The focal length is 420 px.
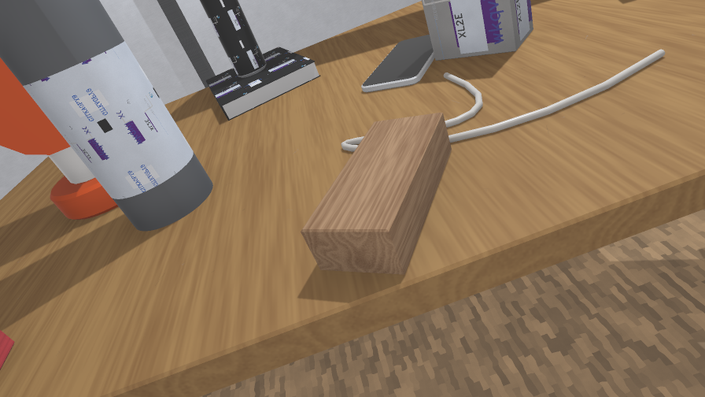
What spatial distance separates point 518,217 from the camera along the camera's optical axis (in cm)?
25.5

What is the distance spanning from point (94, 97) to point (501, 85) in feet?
1.182

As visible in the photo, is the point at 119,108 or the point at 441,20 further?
the point at 441,20

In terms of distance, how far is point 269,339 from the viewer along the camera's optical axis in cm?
24.7

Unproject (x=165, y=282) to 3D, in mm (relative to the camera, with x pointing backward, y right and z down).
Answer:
(-327, -145, 65)

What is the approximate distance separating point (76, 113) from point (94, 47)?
0.055m

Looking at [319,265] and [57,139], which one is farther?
[57,139]

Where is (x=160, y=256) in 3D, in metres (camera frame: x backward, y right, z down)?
(-0.362, -0.164, 0.050)

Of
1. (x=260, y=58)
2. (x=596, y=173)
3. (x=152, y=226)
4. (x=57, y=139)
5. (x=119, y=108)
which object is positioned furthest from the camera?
(x=260, y=58)

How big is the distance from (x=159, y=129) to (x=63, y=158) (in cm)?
17.8

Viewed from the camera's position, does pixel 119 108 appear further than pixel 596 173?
Yes

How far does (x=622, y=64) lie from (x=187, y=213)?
41.6cm

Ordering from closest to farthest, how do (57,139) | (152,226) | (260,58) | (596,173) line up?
1. (596,173)
2. (152,226)
3. (57,139)
4. (260,58)

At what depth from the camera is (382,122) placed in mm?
344

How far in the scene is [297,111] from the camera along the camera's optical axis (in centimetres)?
54.9

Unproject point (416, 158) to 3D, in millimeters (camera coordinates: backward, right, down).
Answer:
(-279, 42, -26)

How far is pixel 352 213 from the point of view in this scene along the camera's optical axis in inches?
9.97

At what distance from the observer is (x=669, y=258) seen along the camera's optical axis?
2.910 feet

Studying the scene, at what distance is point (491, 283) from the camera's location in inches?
9.93

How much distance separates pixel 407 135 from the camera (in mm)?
310

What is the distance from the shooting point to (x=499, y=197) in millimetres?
276

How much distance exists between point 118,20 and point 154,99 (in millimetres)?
2416

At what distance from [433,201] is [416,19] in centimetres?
53.6
